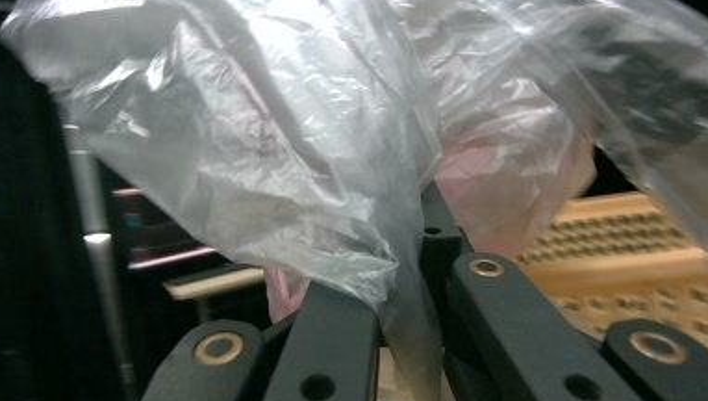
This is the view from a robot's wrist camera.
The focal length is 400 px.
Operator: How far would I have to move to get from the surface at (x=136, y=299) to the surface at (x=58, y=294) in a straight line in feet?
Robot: 1 foot.
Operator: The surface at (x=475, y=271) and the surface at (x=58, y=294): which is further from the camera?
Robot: The surface at (x=58, y=294).
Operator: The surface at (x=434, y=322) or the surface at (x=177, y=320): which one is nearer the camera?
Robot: The surface at (x=434, y=322).
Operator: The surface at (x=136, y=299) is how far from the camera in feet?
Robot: 6 feet.
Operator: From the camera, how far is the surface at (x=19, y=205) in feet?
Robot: 5 feet.
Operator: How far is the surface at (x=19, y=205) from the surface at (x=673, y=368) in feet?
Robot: 7 feet.
